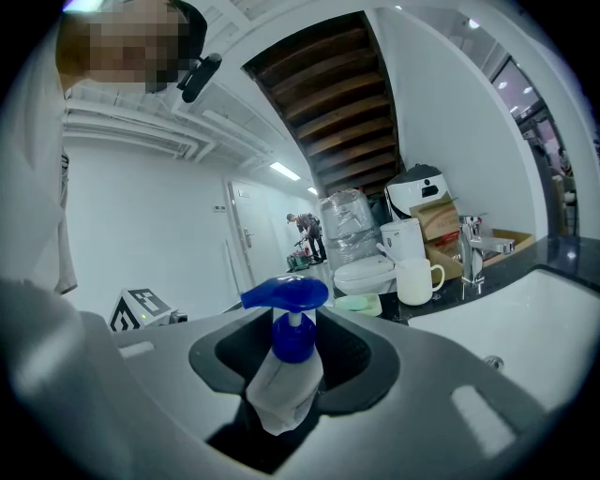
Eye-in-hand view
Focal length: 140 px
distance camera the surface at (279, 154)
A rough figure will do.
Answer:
8 feet
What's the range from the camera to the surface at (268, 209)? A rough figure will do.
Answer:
10 feet
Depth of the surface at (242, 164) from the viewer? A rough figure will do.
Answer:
8 feet
